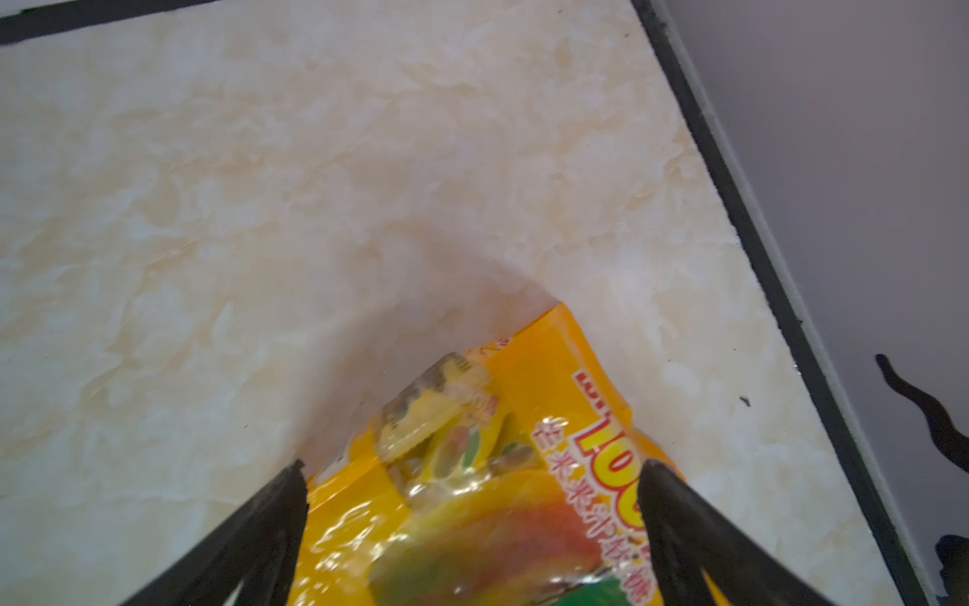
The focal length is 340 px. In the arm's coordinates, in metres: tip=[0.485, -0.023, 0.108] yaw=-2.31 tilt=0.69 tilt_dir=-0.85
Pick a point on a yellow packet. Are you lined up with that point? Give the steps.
Yellow packet: at (488, 525)
Where the gripper would land if lowered vertically: (458, 448)
Gap right in the image ~ 0.012 m
Gap up in the image ~ -0.025 m
Image right, in the arm's axes = (cos(yaw), sin(yaw)) = (cos(-2.31), sin(-2.31)) = (-0.674, -0.739)
Image up, in the arm's axes = (-sin(yaw), cos(yaw)) = (0.739, -0.674)
Move = gap right * image right + gap up * image up = 0.012 * (-0.674, -0.739) + (-0.025) * (0.739, -0.674) = (-0.027, 0.008) m
Target = tip + move = (0.485, -0.023) + (-0.027, 0.008) = (0.458, -0.015) m
Distance to move = sqrt((-0.027)**2 + 0.008**2) = 0.028 m
Lined up (within 0.02 m)? 0.028 >= 0.02, so no
